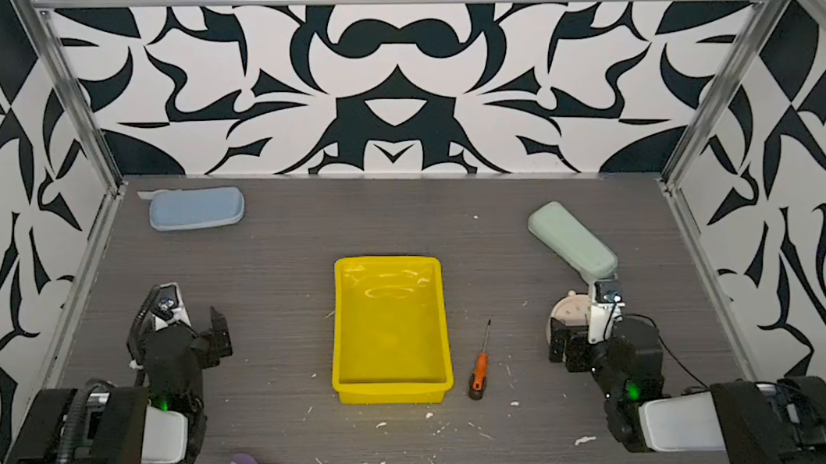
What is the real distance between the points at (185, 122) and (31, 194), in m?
0.314
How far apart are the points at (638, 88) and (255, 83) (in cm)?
72.2
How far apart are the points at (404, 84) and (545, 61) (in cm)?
25.9
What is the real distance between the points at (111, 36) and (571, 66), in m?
0.822
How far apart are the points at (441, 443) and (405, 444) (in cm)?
5.4
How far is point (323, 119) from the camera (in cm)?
117.0
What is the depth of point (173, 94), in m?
1.131
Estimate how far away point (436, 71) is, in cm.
110.0
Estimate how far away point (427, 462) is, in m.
0.865
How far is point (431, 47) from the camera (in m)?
1.057
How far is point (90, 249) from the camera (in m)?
1.192
